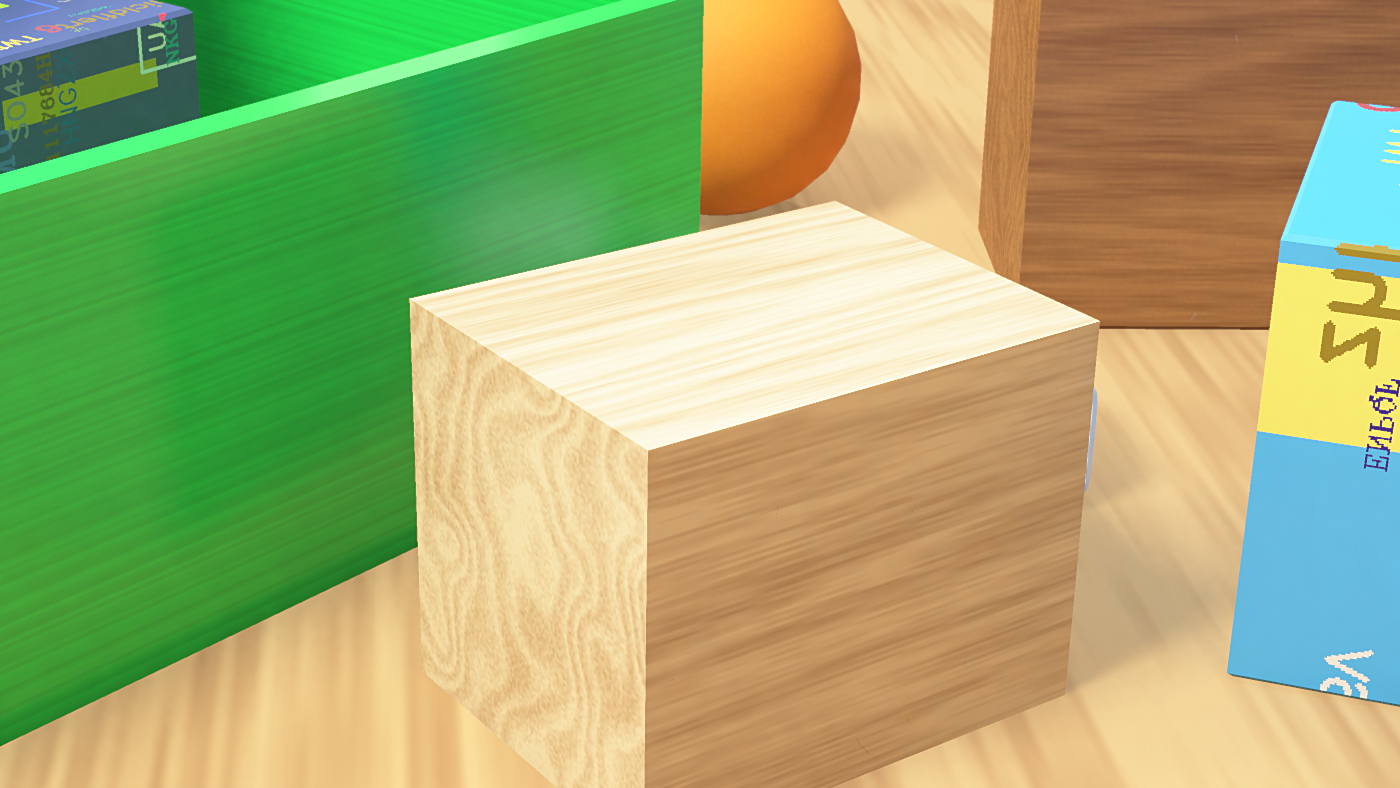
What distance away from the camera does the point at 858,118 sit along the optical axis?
1.888 feet

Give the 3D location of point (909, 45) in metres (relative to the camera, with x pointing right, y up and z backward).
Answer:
(0.056, 0.092, -0.635)

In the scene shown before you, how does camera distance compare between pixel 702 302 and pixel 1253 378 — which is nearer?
pixel 702 302

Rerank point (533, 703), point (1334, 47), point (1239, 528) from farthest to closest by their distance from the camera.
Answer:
point (1334, 47), point (1239, 528), point (533, 703)

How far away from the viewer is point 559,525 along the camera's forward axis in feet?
0.965

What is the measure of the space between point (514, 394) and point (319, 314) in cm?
5.6

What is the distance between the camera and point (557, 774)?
0.310 meters

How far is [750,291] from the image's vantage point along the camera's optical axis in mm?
318

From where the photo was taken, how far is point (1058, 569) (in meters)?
0.324

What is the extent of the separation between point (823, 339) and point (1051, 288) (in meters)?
0.157

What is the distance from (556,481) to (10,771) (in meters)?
0.084

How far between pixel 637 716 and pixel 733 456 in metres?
0.034

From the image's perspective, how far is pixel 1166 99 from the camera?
0.437 metres

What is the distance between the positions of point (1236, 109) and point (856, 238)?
13.0 centimetres

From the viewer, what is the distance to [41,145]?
37.3cm

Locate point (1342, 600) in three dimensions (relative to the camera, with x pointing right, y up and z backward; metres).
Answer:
(0.088, -0.028, -0.329)

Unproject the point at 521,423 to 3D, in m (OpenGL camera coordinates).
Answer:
(-0.022, -0.004, -0.296)

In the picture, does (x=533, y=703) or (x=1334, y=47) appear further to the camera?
(x=1334, y=47)

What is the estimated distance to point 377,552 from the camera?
364 mm

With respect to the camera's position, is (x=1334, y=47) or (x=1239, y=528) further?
(x=1334, y=47)

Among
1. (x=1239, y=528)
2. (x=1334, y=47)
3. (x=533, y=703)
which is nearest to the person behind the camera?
(x=533, y=703)

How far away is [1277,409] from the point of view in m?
0.321
